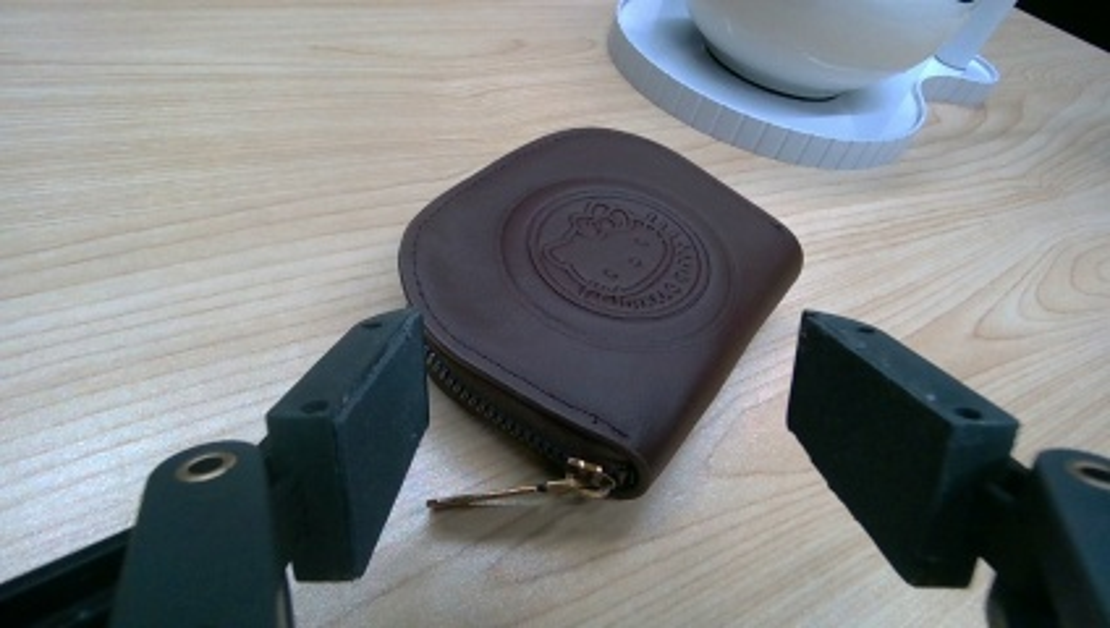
Can you estimate how wide the brown zip pouch actually is? Reply in plain English.

The width across the brown zip pouch works out to 8.6cm.

From this vantage point, how far off is the brown zip pouch? Reply in plain English.

The brown zip pouch sits 14.5cm from the camera.

